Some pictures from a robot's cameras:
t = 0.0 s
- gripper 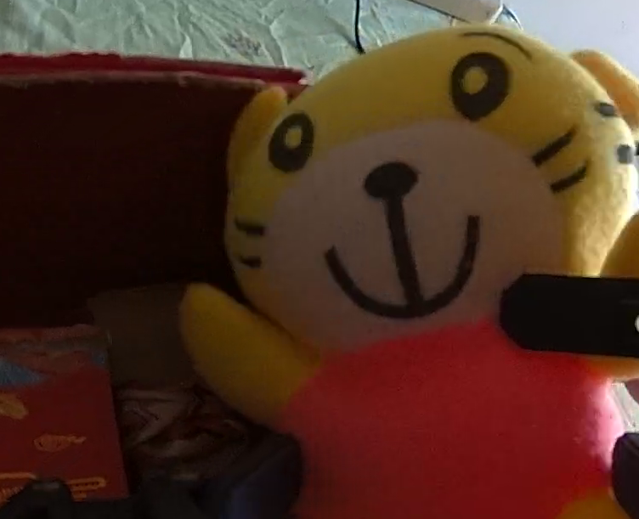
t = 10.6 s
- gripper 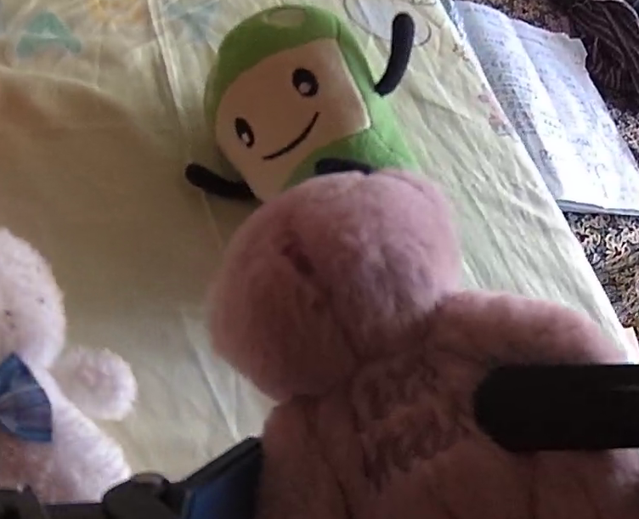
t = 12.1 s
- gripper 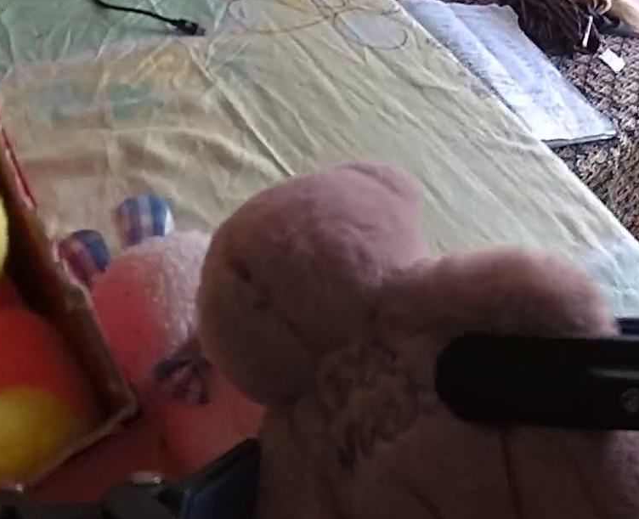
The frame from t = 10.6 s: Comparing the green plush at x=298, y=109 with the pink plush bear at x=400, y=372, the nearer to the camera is the pink plush bear.
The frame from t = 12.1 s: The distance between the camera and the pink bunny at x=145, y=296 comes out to 24.3 centimeters.
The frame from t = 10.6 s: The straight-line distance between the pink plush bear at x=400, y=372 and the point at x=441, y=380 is 0.8 centimeters.
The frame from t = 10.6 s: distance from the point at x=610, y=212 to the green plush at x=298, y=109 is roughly 45.6 centimeters
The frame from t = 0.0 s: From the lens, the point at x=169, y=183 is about 21.8 centimeters away.
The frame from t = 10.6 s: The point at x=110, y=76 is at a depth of 30.4 centimeters.
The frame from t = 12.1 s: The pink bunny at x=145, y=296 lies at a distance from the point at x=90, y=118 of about 19.4 centimeters.
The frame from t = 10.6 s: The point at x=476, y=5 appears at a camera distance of 68.5 centimeters.
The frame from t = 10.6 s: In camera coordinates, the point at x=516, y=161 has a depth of 38.3 centimeters.
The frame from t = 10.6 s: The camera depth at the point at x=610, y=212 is 58.9 centimeters.
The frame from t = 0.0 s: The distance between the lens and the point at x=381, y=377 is 14.5 centimeters.
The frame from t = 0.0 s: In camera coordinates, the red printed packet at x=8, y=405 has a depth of 18.7 centimeters.
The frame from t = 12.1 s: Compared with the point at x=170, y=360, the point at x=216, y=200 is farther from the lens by 13.0 centimeters.
